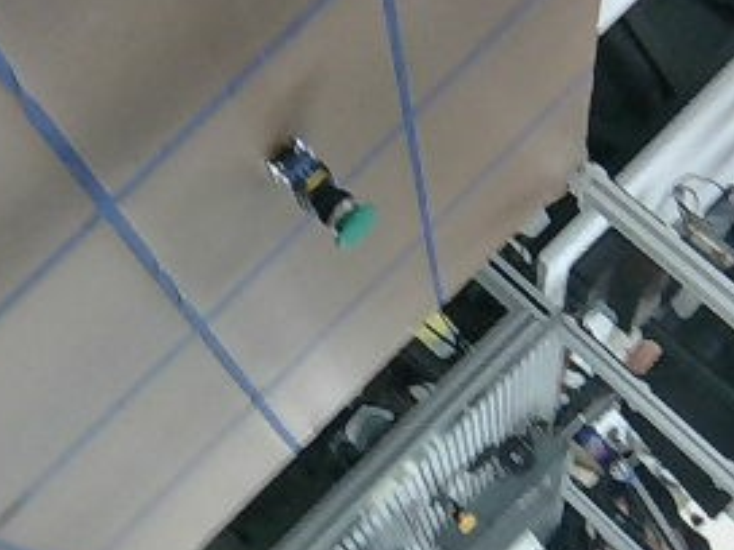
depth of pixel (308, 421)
~1.007 metres
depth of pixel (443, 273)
~1.023 metres
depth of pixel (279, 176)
~0.750 metres
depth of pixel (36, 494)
~0.780 metres
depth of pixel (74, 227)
~0.643 metres
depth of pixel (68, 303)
~0.681 metres
